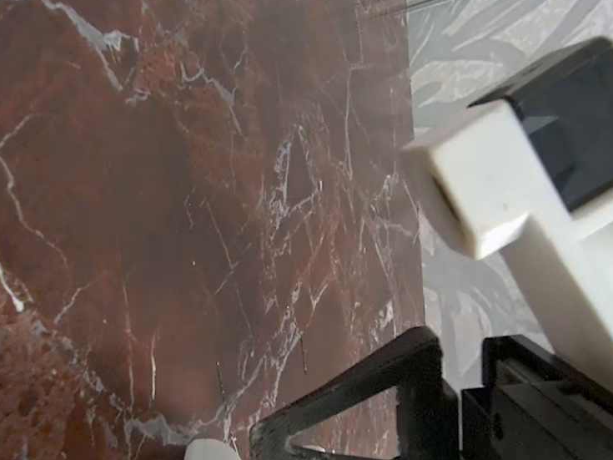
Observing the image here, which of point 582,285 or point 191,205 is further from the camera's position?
point 191,205

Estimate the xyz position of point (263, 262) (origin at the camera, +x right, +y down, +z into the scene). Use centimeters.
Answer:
(-2.3, 1.6, 27.6)

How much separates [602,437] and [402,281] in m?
0.441

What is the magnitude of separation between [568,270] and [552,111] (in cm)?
3.3

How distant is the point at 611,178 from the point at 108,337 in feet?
0.446

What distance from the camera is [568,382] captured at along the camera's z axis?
170 mm

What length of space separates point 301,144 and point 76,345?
215mm

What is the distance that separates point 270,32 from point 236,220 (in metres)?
0.110

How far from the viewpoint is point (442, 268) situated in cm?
75.0

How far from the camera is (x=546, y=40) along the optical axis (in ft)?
2.394

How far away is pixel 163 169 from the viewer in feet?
0.664

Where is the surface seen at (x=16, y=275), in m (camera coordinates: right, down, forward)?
(-0.075, 0.011, 0.134)

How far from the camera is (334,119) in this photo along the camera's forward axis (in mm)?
409

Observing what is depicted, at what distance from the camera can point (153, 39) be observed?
20.6 cm

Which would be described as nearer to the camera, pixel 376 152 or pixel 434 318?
pixel 376 152

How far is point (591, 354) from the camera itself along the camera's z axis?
157 millimetres

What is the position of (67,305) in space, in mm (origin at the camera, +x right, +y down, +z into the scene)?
(-68, 20, 149)

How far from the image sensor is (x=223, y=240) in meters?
0.241

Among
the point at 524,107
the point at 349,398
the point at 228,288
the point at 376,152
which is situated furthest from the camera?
the point at 376,152

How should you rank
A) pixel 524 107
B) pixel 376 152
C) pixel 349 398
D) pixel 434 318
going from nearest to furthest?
pixel 524 107
pixel 349 398
pixel 376 152
pixel 434 318

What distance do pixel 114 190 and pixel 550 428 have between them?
0.137 metres

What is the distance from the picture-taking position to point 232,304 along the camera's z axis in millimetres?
241
